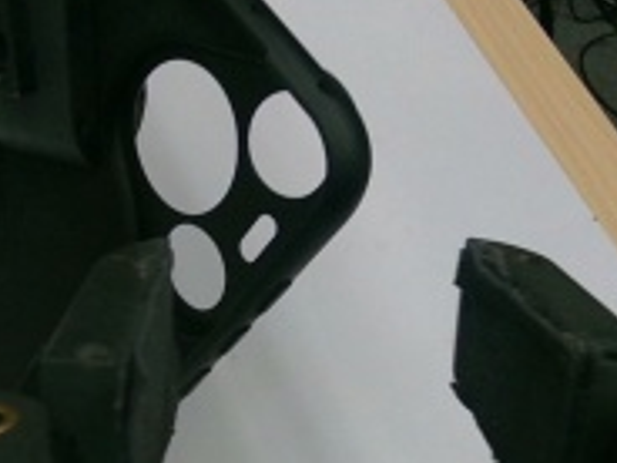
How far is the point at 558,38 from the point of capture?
5.559ft

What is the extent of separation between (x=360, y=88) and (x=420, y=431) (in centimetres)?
18.5

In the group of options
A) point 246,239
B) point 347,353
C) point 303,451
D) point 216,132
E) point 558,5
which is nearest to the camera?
point 246,239

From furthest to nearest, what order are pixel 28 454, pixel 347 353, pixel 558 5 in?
pixel 558 5 → pixel 347 353 → pixel 28 454

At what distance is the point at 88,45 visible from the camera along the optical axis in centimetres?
13.6

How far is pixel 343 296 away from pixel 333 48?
0.15 m

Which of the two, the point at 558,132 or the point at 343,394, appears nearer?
the point at 343,394

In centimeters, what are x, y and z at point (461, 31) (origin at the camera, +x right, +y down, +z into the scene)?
(9.2, -12.2, 45.6)

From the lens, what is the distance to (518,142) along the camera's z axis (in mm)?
425

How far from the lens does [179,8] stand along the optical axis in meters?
0.13

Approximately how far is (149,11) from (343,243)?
0.724ft

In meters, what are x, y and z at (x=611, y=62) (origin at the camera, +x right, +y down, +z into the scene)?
(0.695, -0.390, 1.742)

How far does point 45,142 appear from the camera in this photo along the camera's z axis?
0.467ft

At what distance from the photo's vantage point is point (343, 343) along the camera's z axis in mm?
314

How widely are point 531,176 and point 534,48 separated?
14.1cm

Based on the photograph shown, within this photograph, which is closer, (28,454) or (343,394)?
(28,454)

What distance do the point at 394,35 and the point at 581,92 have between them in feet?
0.52

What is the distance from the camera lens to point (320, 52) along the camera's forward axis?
15.74 inches

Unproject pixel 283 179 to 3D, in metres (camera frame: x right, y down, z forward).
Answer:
(-0.013, -0.024, 0.347)

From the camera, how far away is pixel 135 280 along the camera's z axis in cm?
8.7

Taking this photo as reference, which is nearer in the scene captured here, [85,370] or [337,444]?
[85,370]

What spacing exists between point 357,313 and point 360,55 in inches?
6.27

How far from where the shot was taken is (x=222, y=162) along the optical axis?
0.34m
